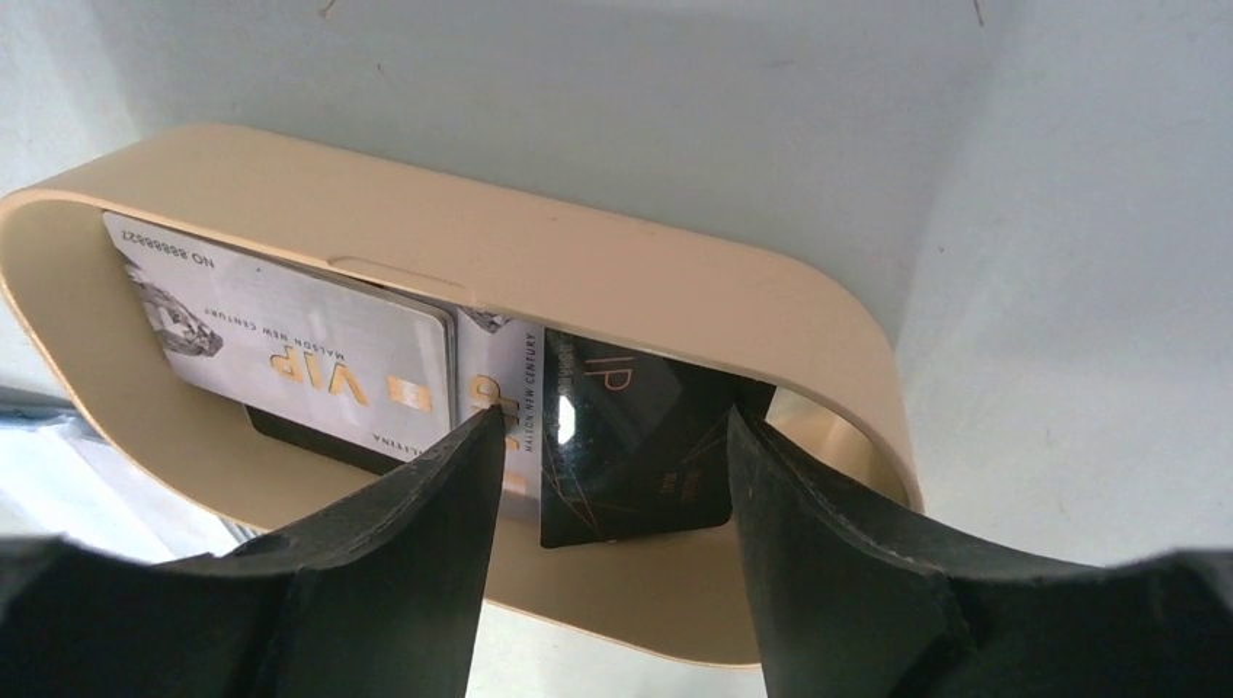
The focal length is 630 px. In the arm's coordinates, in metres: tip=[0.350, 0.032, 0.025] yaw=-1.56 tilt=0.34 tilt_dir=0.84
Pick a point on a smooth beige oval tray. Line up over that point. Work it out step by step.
Smooth beige oval tray: pixel (669, 291)
Spot straight below the gripper: (615, 420)
Error right in the picture ≈ 0.014 m
Error up in the picture ≈ 0.048 m
Picture right, in the arm's axes = (cos(yaw), sin(yaw)) = (cos(-1.56), sin(-1.56)) = (0.011, -1.000)
Picture up, in the arm's axes = (-sin(yaw), cos(yaw)) = (1.000, 0.011)
Move = error right · picture right + error up · picture up = 0.014 · (0.011, -1.000) + 0.048 · (1.000, 0.011) = (0.048, -0.013) m
Goal = tip + move = (0.350, 0.032) + (0.048, -0.013) = (0.398, 0.019) m
Length of the move = √(0.048² + (-0.013)²) = 0.050 m
Lined up before moving (within 0.02 m)? 0.050 ≥ 0.02, so no
